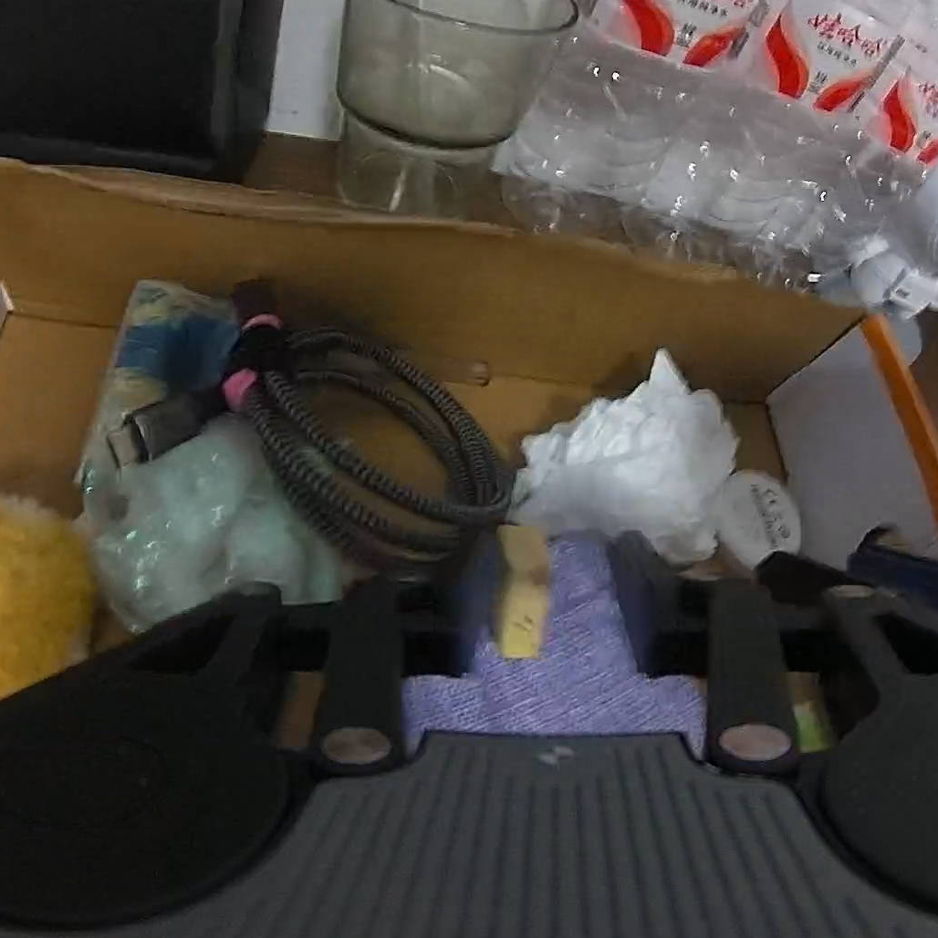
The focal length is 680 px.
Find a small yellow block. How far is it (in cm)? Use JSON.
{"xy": [523, 597], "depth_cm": 17.6}
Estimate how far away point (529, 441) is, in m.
0.221
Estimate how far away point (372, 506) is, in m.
0.165
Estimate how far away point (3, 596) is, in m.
0.105
